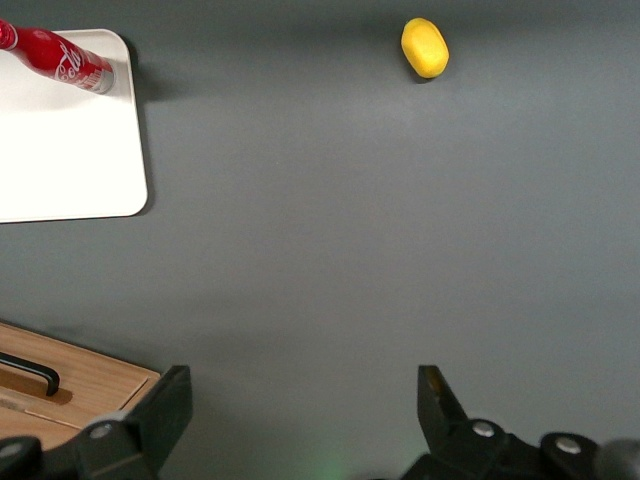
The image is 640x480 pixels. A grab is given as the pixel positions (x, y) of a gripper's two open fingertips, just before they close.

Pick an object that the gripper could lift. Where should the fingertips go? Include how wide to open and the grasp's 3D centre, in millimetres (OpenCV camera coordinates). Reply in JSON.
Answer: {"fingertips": [[400, 62], [444, 36]], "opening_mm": 72, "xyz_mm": [142, -276, 554]}

